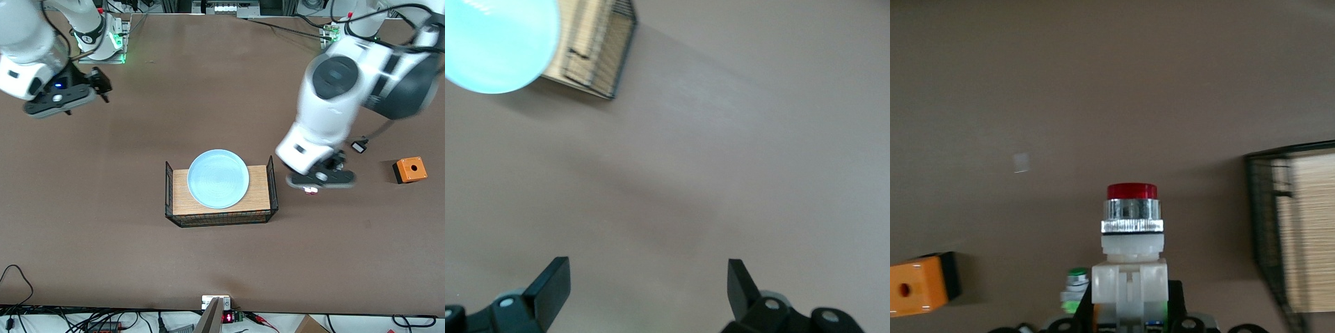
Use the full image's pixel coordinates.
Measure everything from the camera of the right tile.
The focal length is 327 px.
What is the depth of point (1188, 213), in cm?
47.5
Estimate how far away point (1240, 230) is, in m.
0.465
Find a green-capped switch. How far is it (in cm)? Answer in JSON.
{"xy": [1074, 288], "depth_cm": 48.4}
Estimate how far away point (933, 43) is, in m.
0.526
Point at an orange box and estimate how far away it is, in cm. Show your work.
Position in the image: (918, 282)
Edges: (916, 258), (927, 312)
Size in pixels = sqrt((927 - 916)**2 + (312 - 258)**2) = 55 px
Physical size ~ 8.2 cm
Depth = focal length * physical size / size in pixels = 327 * 8.2 / 55 = 48.8 cm
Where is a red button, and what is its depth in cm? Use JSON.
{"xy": [1132, 224], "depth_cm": 13.9}
